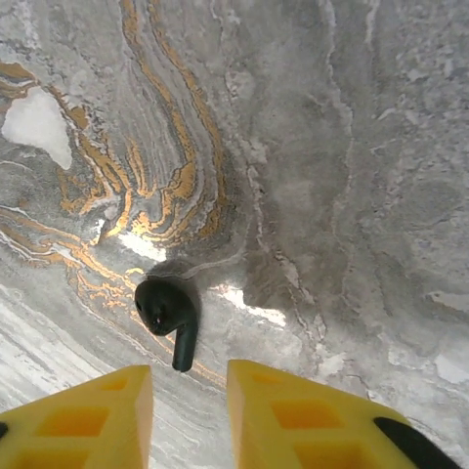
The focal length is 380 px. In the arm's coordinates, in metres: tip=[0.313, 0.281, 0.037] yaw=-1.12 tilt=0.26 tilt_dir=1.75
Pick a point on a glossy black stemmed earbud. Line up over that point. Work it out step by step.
Glossy black stemmed earbud: at (167, 315)
Spot straight below the gripper: (207, 325)
Offset right in the image ≈ -0.009 m
Offset up in the image ≈ 0.008 m
Image right, in the arm's axes = (cos(yaw), sin(yaw)) = (cos(-1.12), sin(-1.12)) = (0.436, -0.900)
Image up, in the arm's axes = (-sin(yaw), cos(yaw)) = (0.900, 0.436)
Move = offset right × image right + offset up × image up = -0.009 × (0.436, -0.900) + 0.008 × (0.900, 0.436) = (0.003, 0.012) m
Goal = tip + move = (0.313, 0.281) + (0.003, 0.012) = (0.316, 0.293) m
Distance to move = √(0.003² + 0.012²) = 0.012 m
Lined up before moving (within 0.02 m)? 0.012 < 0.02, so yes
